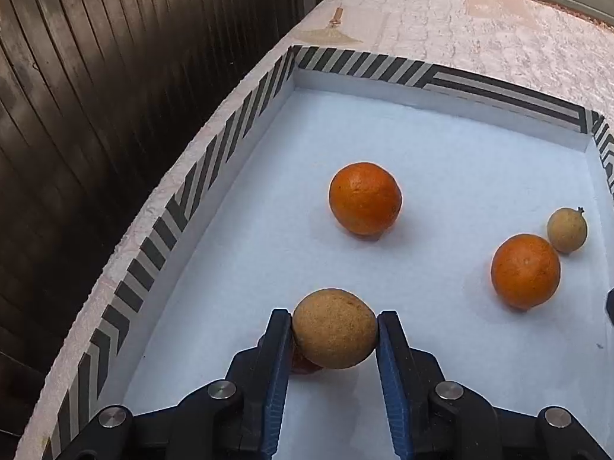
Is the chevron-striped tray at [483, 157] closer to the camera than the tan round fruit at [335, 329]? Answer closer if so, farther if not. farther
Vertical direction only, in the image: which way is the chevron-striped tray at [483, 157] from the tan round fruit at [335, 329], up or down? up
Which way must the tan round fruit at [335, 329] move to reach the chevron-striped tray at [483, 157], left or right? right
Does the tan round fruit at [335, 329] measure more than 0.6 inches in width? True or false? True.
